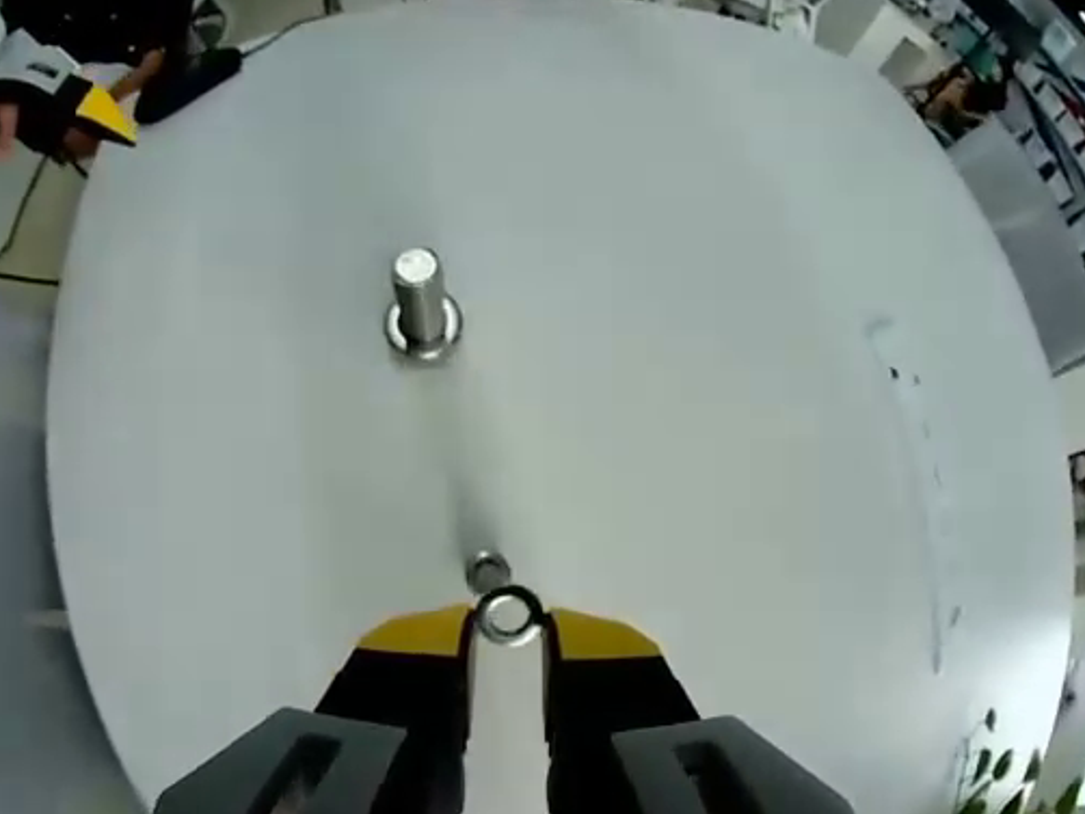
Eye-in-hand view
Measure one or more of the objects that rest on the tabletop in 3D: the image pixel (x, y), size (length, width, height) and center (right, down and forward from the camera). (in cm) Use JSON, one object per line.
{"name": "silver metal bolt", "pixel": [422, 322], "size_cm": [3.3, 2.5, 6.7], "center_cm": [-5.0, -3.9, 18.6]}

